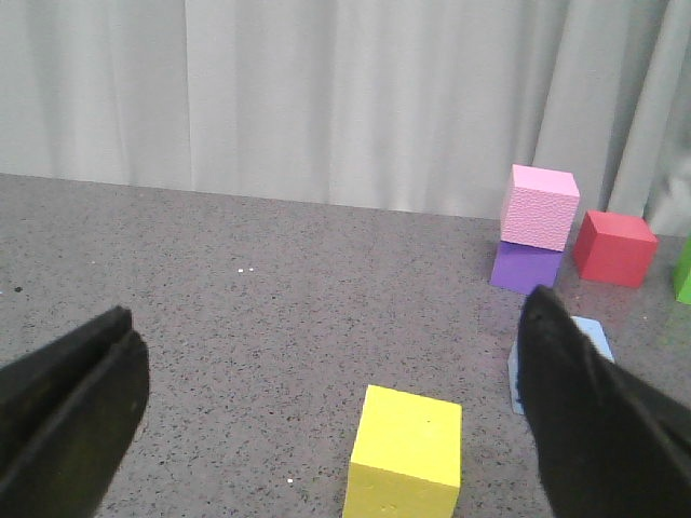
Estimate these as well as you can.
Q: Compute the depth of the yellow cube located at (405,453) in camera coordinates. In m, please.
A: Roughly 0.296 meters.
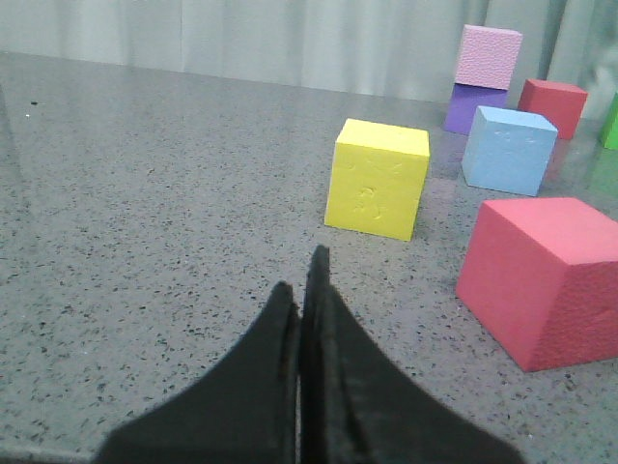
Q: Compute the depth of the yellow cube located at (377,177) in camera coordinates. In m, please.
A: Roughly 0.306 meters.
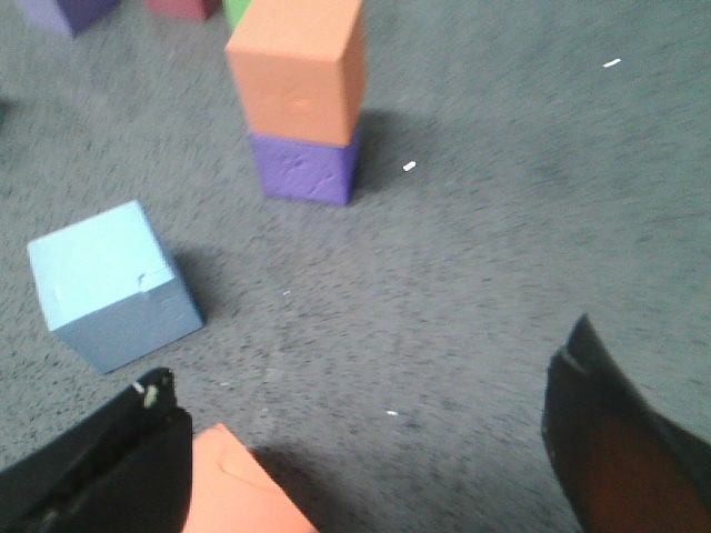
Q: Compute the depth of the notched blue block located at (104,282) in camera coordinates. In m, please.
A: Roughly 0.280 meters.
